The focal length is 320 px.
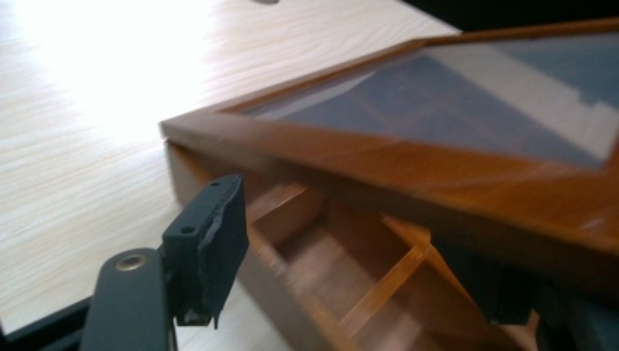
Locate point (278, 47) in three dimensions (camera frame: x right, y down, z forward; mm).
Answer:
(-37, -150, 371)

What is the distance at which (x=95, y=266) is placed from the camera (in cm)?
17.1

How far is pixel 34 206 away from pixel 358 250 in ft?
0.64

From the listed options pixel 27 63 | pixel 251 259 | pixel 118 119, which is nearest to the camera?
pixel 251 259

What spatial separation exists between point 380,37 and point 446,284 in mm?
392

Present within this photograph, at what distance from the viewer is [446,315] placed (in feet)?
0.52

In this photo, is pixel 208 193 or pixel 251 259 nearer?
pixel 208 193

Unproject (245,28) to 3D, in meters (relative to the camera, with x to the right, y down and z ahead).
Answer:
(-0.078, -0.180, 0.386)

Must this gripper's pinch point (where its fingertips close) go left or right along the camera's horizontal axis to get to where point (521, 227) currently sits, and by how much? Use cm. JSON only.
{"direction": "right", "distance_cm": 2.8}

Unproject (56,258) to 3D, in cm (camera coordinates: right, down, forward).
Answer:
(-13.7, 4.4, 17.0)

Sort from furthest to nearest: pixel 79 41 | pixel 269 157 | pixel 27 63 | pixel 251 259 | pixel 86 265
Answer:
pixel 79 41, pixel 27 63, pixel 86 265, pixel 251 259, pixel 269 157

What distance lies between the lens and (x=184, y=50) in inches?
12.92

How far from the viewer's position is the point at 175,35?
0.34m

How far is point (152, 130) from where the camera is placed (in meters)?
0.24

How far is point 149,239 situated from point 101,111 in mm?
127

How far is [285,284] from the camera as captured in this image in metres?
0.13

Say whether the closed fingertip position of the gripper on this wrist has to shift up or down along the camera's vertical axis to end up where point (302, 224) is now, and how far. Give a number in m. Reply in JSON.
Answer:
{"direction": "down", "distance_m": 0.023}

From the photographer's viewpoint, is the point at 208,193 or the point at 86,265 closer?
the point at 208,193

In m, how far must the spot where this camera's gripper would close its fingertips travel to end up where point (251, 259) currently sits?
0.06

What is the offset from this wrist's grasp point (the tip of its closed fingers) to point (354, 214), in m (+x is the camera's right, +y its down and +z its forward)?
(0.016, 0.015, 0.070)

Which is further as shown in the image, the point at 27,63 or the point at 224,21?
the point at 224,21

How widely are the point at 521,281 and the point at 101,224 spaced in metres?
0.21

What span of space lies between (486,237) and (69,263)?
0.20m

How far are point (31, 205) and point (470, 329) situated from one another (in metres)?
0.25

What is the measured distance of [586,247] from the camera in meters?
0.05

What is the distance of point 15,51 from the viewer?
10.79 inches

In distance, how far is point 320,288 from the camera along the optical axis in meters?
0.18
